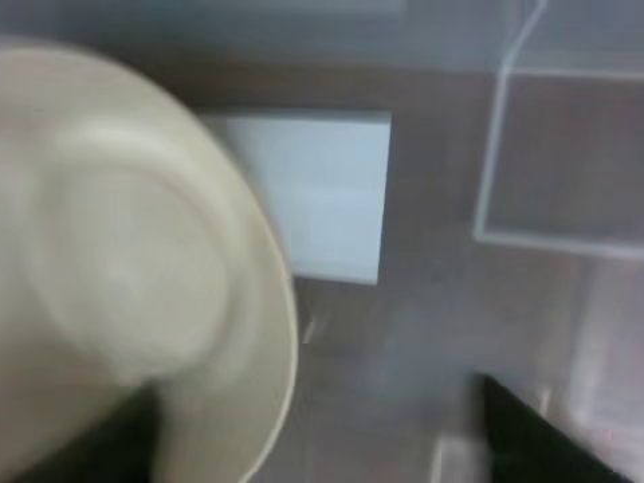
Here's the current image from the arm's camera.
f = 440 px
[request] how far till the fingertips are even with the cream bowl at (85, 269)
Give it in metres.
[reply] roughly 0.121 metres
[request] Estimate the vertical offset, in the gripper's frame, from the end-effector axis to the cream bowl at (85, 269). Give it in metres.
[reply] down: 0.033 metres
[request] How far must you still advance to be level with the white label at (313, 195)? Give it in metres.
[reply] roughly 0.122 metres
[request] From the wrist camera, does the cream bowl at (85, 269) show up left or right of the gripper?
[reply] left
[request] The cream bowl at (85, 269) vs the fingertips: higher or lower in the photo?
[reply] higher
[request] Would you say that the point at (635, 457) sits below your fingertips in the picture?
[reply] yes
